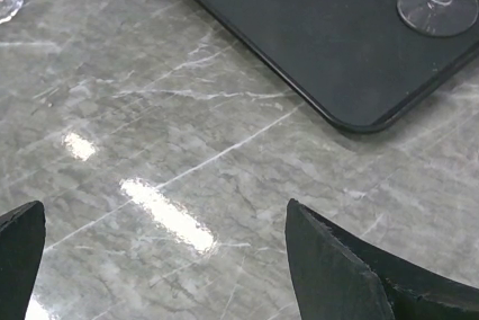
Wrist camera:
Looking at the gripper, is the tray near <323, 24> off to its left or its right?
Right.
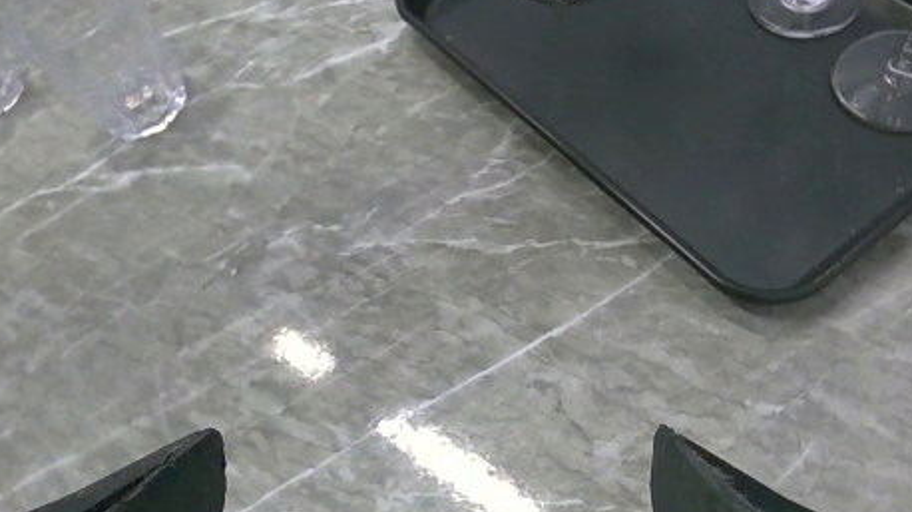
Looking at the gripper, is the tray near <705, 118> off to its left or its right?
Right.
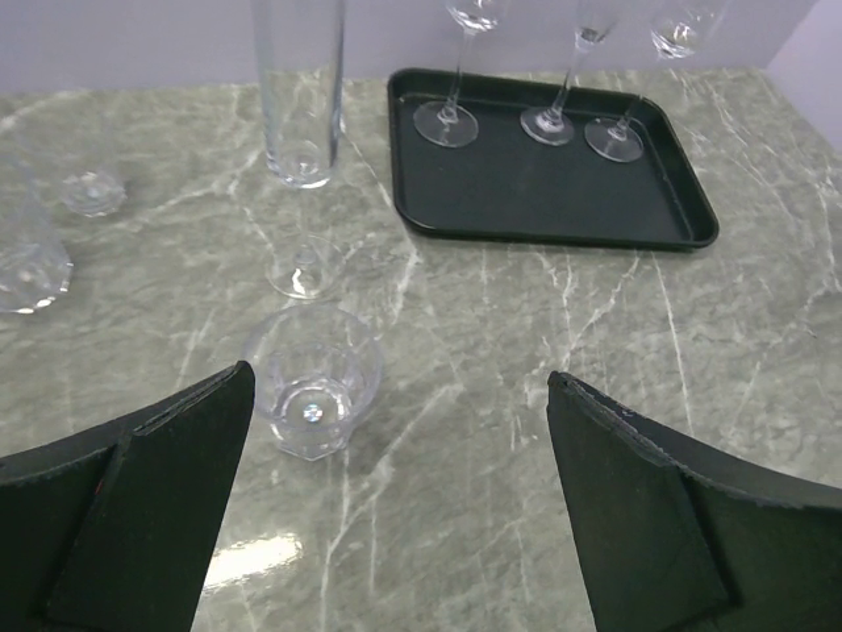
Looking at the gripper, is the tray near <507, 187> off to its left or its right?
Right.
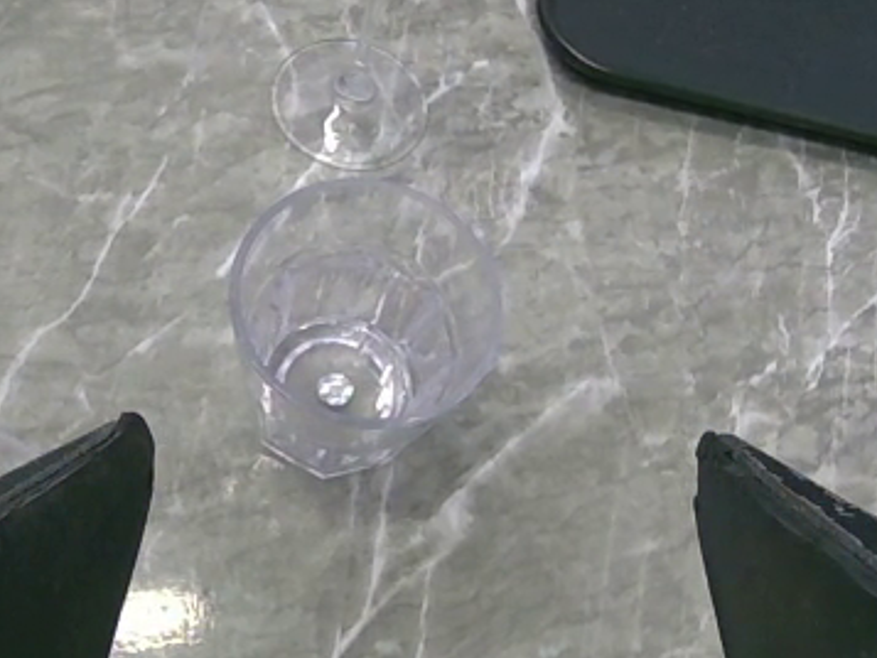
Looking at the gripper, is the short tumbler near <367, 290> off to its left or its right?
Left.
